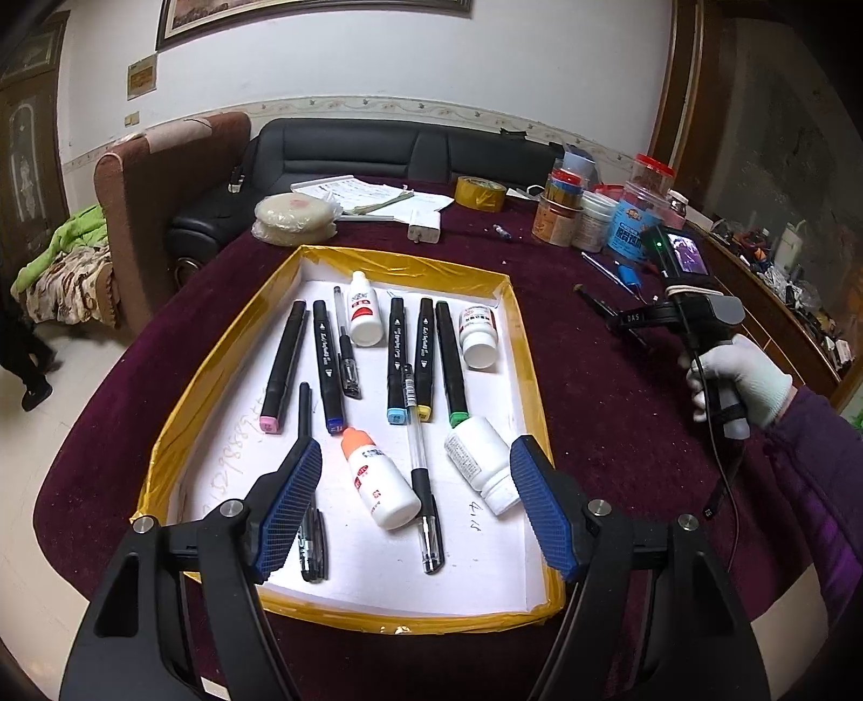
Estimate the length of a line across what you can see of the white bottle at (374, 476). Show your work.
Actual size ≈ 2.5 cm
Opposite edges: (356, 489), (394, 464)
Size in pixels = √((394 − 356)² + (489 − 464)²) = 45 px
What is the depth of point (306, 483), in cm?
9.8
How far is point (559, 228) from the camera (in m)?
0.52
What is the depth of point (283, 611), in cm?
10.2
